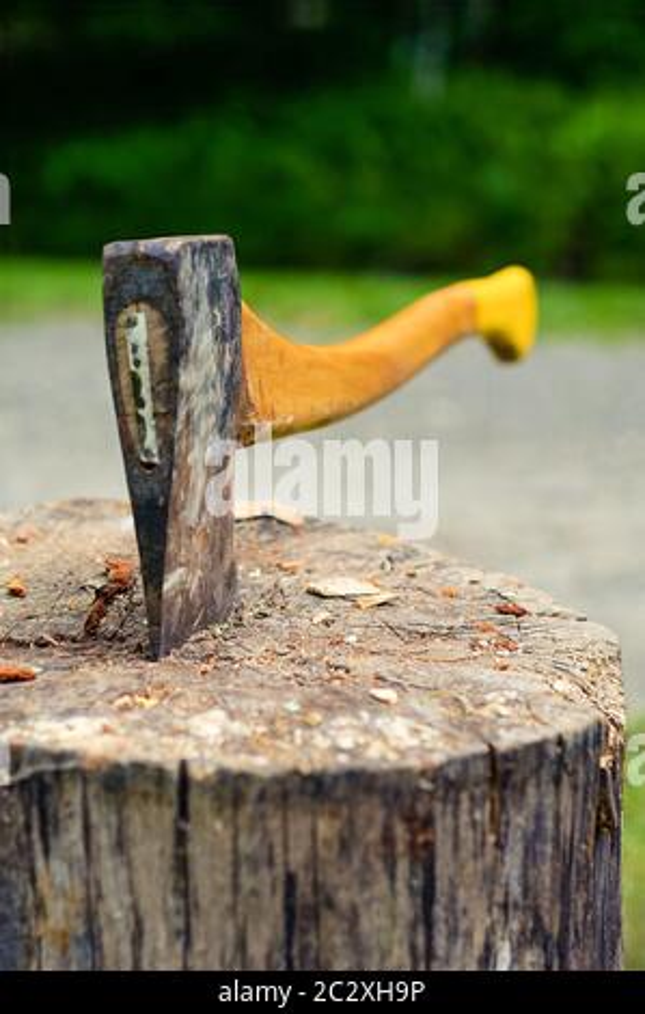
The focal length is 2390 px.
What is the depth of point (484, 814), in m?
1.035
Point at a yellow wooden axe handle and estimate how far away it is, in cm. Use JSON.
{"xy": [376, 352], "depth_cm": 132.2}
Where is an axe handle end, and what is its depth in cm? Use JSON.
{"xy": [505, 311], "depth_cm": 148.8}
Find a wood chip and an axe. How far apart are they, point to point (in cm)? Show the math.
Wood chip: pixel (341, 587), depth ≈ 122.6 cm
Axe: pixel (242, 391), depth ≈ 116.3 cm
Gap in the image plane ≈ 10.9 cm
Depth gap = 122.6 − 116.3 = 6.3 cm
Total distance = √(gap in the image plane² + depth gap²) = √(10.9² + 6.3²) = 12.6 cm
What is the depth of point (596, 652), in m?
1.156
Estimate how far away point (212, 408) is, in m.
1.116
